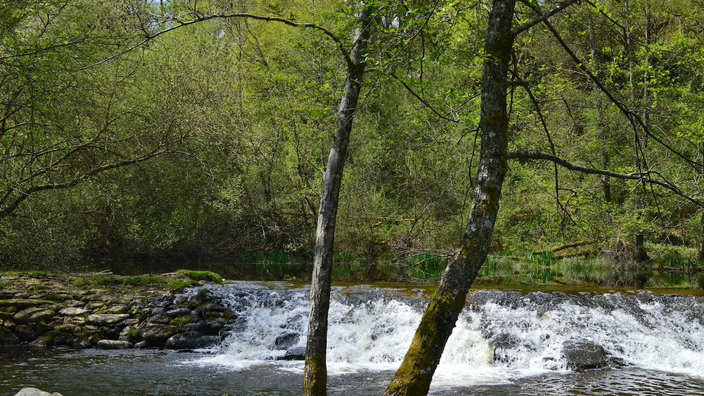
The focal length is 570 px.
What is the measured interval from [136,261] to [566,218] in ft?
53.1

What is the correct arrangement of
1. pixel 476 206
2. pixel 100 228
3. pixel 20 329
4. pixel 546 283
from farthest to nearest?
pixel 100 228 → pixel 546 283 → pixel 20 329 → pixel 476 206

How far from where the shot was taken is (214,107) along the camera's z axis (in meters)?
15.6

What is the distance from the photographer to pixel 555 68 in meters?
11.8

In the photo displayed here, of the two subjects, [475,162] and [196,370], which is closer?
[196,370]

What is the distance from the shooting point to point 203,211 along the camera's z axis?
18531 mm

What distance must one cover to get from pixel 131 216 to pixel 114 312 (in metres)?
6.07

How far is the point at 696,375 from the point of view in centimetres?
855

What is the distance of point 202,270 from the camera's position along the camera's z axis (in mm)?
18172

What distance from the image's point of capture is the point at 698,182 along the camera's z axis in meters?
11.7

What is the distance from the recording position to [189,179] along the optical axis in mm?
16266

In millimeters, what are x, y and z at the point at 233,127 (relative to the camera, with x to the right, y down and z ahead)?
(-3430, -2041, 16578)

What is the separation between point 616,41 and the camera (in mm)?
18594

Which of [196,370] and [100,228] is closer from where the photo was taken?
[196,370]

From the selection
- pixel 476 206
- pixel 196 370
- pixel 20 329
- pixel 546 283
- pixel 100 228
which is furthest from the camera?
pixel 100 228

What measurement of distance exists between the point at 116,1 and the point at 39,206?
284 inches

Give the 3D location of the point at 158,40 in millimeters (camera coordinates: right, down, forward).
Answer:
(-5940, -4822, 17594)

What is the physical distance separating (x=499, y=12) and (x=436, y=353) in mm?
2281

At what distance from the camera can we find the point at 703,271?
16.9m

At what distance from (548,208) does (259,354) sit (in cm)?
555

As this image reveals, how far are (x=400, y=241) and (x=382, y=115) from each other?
5.84 m

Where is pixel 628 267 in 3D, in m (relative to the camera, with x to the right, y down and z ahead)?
(8.15, 2.06, 16.92)

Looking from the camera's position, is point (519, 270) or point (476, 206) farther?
point (519, 270)
